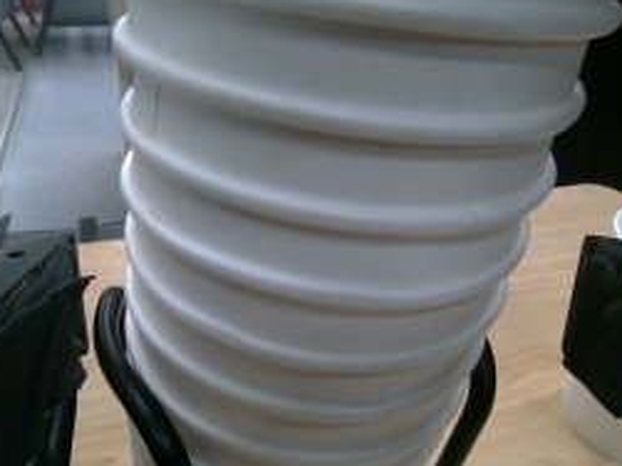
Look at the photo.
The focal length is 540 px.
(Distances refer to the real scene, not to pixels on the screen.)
Pixel (246, 375) from pixel (429, 184), distance? Roughly is fine. -> The distance of pixel (246, 375) from pixel (429, 184) is about 5 cm.
Find the real distance, not the image one, between pixel (598, 13) and pixel (147, 422). Roughly is fine. -> The vector from pixel (598, 13) to pixel (147, 422) has a length of 11 cm.
Quick one: pixel (246, 375) or pixel (6, 301), which is farther out from the camera? -> Of pixel (6, 301) and pixel (246, 375), the one with the larger depth is pixel (246, 375).
How far does pixel (18, 65) lie from the point of view of this shot? Roughly is fine. -> Seen from the camera, pixel (18, 65) lies at a depth of 278 cm.
i need the depth for pixel (429, 184)
Roughly is fine. -> The estimated depth of pixel (429, 184) from the camera is 8 cm.
